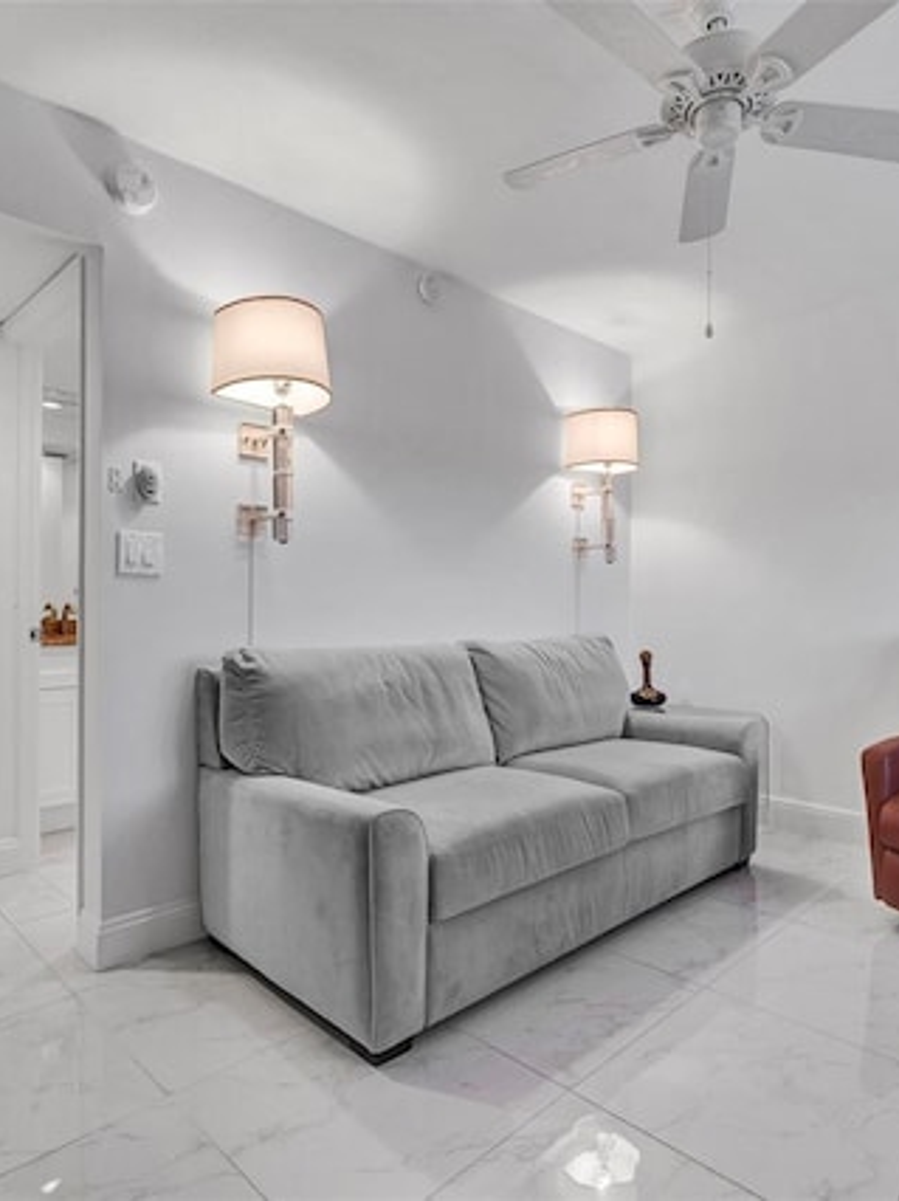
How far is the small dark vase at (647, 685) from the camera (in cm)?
380.7
